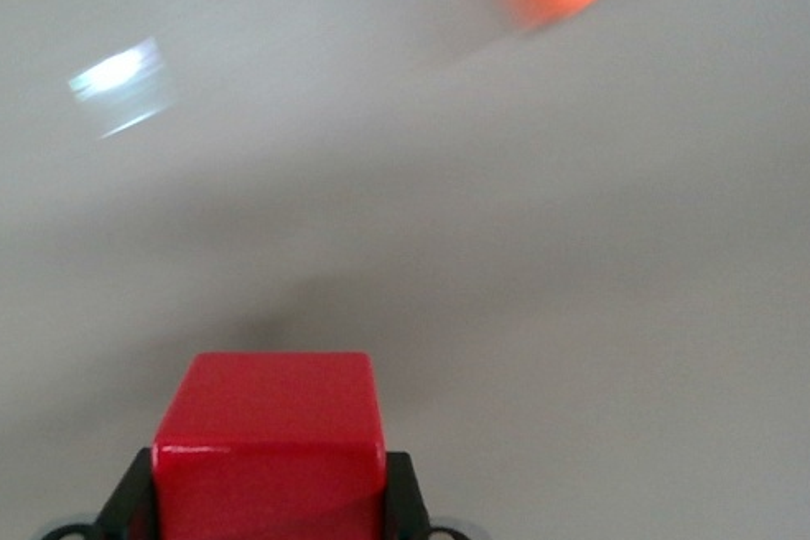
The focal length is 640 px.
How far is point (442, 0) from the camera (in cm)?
27.5
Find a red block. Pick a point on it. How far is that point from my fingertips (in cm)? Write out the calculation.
Where the fingertips would meet: pixel (272, 483), depth ≈ 16.4 cm
Red block: pixel (269, 442), depth ≈ 13.6 cm
Forward = object depth − fingertip depth = 13.6 − 16.4 = -2.8 cm
Right of the fingertips ≈ 0.1 cm
Down from the fingertips ≈ -2.0 cm
Straight-line distance = √(forward² + right² + down²) = √((-2.8)² + 0.1² + (-2.0)²) = 3.4 cm
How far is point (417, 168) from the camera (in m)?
0.29
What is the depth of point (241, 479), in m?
0.14
